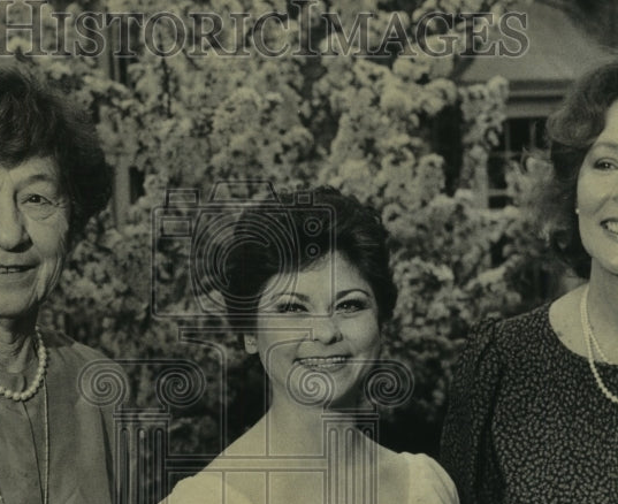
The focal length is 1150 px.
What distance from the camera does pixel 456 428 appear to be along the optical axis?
2.47m

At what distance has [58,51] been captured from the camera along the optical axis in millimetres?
3216

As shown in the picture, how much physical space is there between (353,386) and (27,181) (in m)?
0.71

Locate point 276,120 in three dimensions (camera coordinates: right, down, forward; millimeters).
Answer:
(-94, -380, 3333)

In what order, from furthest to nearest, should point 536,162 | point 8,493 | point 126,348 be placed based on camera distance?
1. point 126,348
2. point 536,162
3. point 8,493

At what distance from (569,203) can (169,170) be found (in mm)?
1242

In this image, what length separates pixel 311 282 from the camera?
213cm

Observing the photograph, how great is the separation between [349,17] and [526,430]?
159 cm

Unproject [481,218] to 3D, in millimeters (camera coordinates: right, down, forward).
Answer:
(531, -104, 3585)

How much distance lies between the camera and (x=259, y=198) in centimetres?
304

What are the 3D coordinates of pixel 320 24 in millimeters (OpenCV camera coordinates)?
(33, -665, 3397)

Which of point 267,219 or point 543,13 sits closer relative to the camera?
point 267,219

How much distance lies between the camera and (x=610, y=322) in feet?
7.56

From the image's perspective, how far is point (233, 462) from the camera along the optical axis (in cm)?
216

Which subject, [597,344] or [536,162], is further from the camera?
[536,162]

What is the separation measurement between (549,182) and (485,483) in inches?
25.7

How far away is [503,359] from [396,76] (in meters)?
1.38

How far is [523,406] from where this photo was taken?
2.33 meters

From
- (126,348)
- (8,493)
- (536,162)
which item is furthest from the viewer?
(126,348)

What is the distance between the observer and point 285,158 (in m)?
3.36

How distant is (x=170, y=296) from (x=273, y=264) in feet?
3.66

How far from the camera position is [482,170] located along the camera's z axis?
3.64 meters

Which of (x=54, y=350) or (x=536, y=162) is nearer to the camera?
(x=54, y=350)
